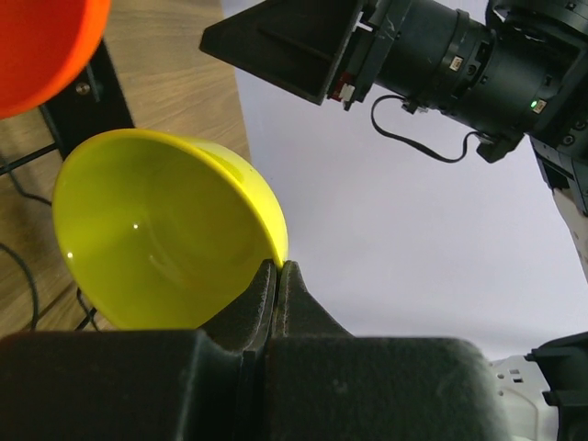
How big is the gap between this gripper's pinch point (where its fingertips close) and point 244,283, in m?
0.04

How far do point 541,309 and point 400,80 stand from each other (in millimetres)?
606

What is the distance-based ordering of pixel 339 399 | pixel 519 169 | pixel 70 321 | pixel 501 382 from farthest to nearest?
pixel 519 169, pixel 501 382, pixel 70 321, pixel 339 399

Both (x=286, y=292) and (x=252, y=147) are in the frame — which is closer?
(x=286, y=292)

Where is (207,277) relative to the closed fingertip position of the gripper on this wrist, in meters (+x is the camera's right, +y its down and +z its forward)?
(-0.040, 0.008, 0.037)

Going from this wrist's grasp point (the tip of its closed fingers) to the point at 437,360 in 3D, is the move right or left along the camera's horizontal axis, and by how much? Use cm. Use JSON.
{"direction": "right", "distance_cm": 1.9}

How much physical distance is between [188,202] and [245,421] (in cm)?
13.0

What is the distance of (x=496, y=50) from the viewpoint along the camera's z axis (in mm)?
208

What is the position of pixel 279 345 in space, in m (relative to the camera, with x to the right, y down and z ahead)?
(-0.002, 0.011, 0.033)

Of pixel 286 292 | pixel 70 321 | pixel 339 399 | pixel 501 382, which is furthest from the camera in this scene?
pixel 501 382

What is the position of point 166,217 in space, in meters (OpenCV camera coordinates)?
(-0.065, -0.004, 0.180)

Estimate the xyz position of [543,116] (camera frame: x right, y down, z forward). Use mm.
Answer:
(153, -67, 221)

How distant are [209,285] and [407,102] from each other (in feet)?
0.56

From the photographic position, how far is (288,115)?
572 millimetres

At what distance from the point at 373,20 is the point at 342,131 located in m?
0.38

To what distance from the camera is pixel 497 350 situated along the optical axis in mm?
696

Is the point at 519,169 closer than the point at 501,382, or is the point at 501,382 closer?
the point at 501,382

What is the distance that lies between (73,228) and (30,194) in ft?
0.22

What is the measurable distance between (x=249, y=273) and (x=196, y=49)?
31.9 centimetres

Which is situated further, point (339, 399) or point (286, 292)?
point (286, 292)

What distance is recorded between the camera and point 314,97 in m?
0.20

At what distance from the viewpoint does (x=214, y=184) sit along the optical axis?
0.544 feet

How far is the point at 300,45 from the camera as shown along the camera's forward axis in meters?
0.19

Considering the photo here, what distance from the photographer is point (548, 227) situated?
1.852ft

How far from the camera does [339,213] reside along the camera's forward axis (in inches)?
25.13

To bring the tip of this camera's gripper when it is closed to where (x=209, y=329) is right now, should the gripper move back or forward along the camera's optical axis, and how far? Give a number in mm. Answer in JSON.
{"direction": "back", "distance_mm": 69}

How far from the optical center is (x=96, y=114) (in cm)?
17.5
